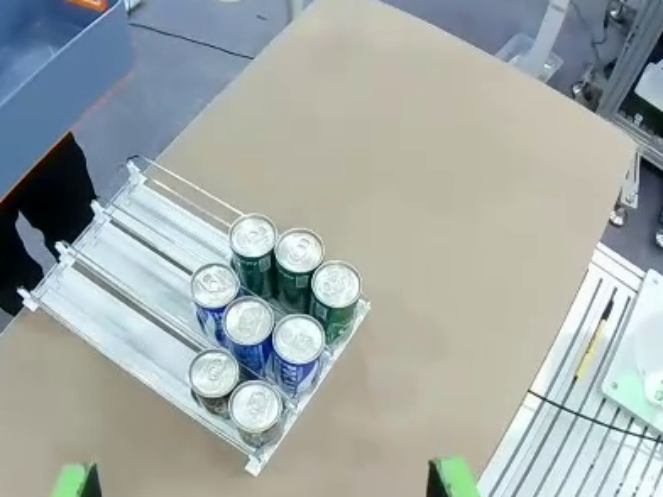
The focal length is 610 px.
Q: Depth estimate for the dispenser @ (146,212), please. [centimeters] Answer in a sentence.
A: The distance from the camera to the dispenser @ (146,212) is 79.6 cm.
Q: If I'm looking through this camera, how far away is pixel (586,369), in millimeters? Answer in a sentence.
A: Measured from the camera, pixel (586,369) is 885 mm away.
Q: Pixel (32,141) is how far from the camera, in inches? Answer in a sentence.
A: In camera coordinates, pixel (32,141) has a depth of 21.7 in.
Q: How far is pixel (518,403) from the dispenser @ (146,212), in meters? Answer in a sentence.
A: The estimated distance from the dispenser @ (146,212) to pixel (518,403) is 0.547 m.
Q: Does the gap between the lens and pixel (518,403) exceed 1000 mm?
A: No
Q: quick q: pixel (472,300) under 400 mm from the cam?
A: No
